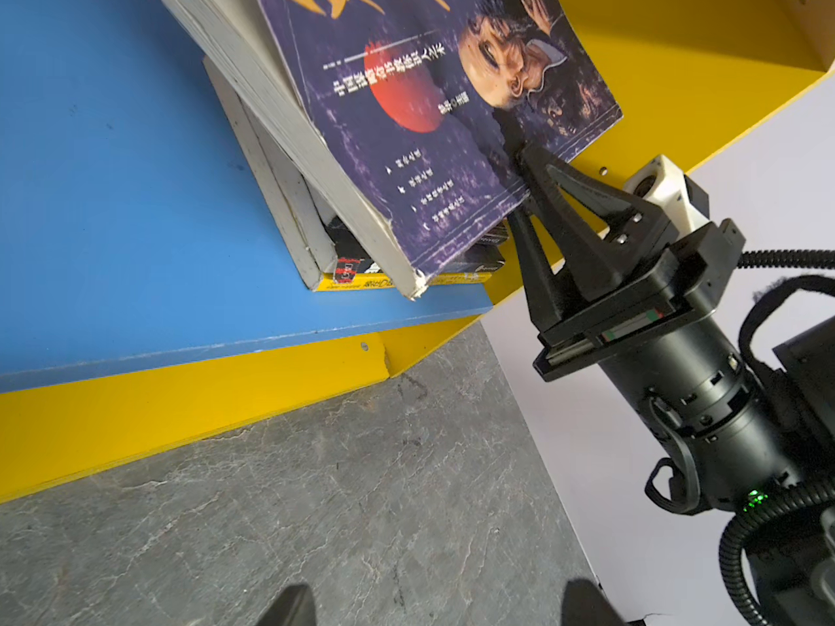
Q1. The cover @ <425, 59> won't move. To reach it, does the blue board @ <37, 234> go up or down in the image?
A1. up

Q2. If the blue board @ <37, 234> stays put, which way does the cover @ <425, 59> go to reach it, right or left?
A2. left

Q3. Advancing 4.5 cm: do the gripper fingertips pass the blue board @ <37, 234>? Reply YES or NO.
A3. NO

